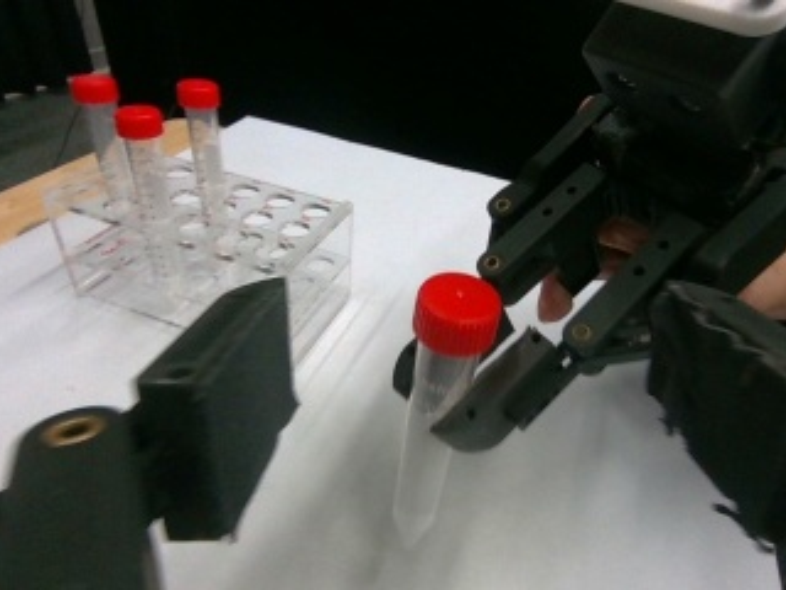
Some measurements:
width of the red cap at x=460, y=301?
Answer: Roughly 20 mm
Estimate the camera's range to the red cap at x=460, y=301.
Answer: Roughly 130 mm
